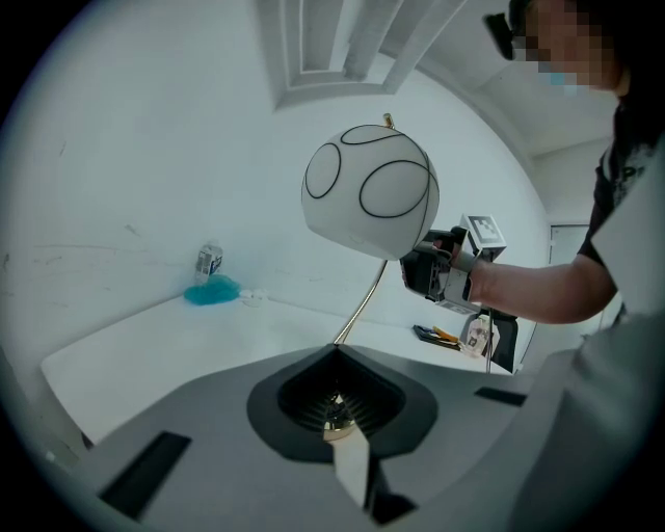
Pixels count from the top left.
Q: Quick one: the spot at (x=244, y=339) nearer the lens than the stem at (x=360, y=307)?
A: Yes
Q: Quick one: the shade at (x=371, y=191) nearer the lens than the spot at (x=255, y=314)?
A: Yes
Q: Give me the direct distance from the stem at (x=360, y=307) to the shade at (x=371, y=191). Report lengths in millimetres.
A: 614 millimetres
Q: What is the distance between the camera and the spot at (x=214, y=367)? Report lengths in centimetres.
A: 21.3 centimetres
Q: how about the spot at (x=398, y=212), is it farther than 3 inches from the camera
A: Yes
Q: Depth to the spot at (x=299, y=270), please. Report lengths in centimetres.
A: 62.1 centimetres
